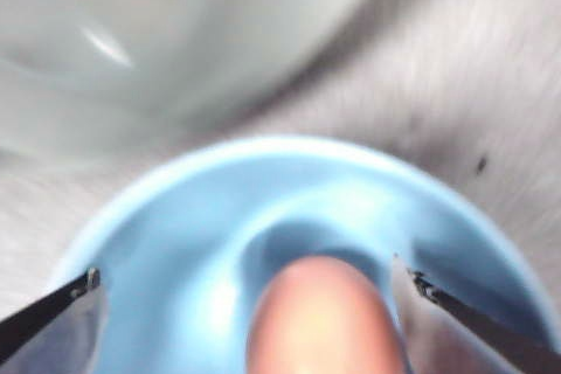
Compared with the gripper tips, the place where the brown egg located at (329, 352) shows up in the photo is lower.
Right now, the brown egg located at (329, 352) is 2.6 cm from the gripper tips.
